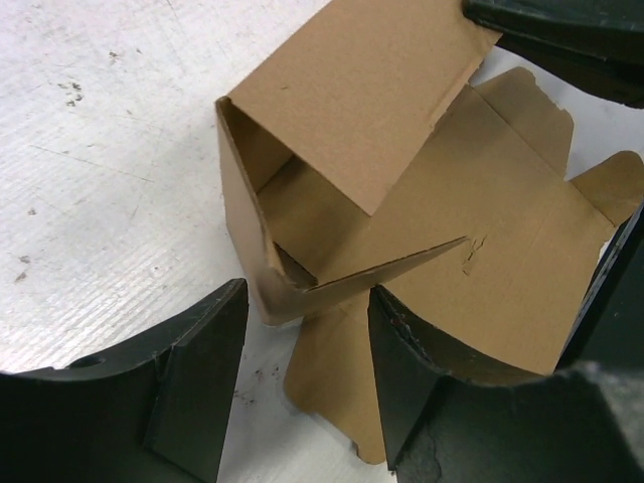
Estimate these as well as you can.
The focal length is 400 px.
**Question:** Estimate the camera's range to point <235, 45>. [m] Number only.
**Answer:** 0.207

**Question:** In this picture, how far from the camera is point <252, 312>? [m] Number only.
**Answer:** 0.178

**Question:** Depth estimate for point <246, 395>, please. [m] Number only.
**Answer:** 0.169

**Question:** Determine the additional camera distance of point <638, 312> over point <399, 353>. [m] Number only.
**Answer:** 0.179

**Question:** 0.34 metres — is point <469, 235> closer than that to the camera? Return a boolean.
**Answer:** True

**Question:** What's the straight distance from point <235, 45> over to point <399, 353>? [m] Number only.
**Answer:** 0.186

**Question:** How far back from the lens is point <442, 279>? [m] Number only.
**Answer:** 0.214

